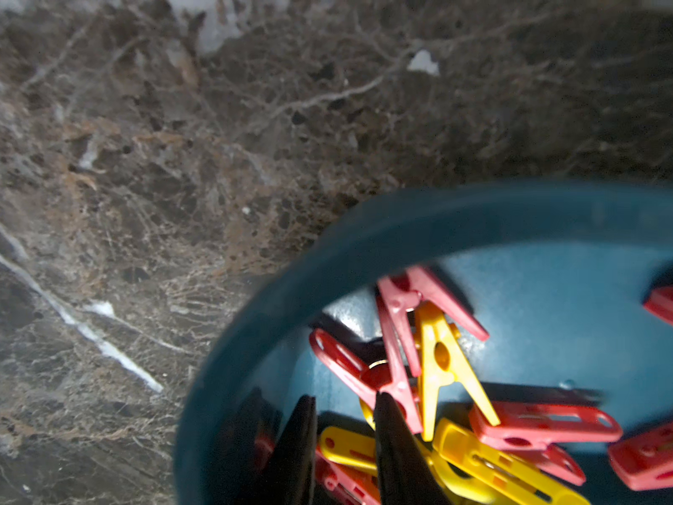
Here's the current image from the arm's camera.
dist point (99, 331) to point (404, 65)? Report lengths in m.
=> Approx. 0.148 m.
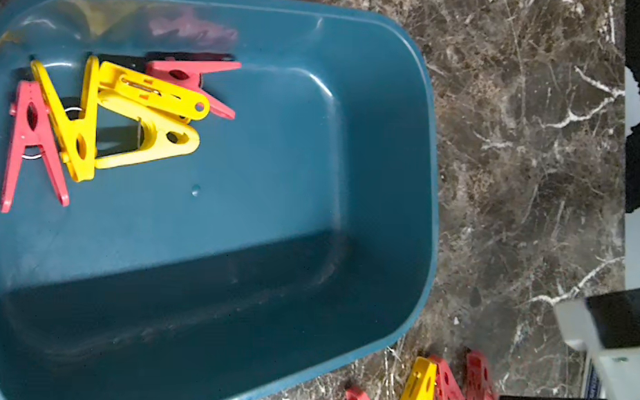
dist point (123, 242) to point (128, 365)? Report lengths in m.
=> Approx. 0.056 m.
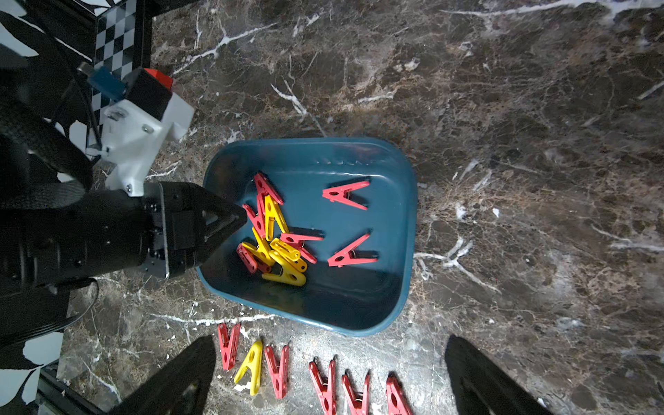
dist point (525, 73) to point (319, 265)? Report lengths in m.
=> Approx. 0.284 m.
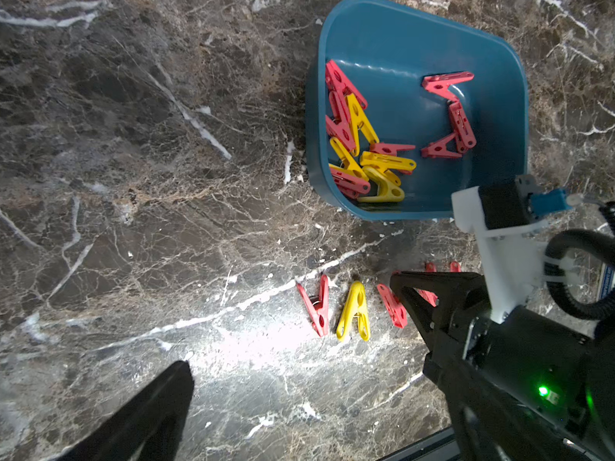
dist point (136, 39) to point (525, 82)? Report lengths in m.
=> Approx. 0.372 m.
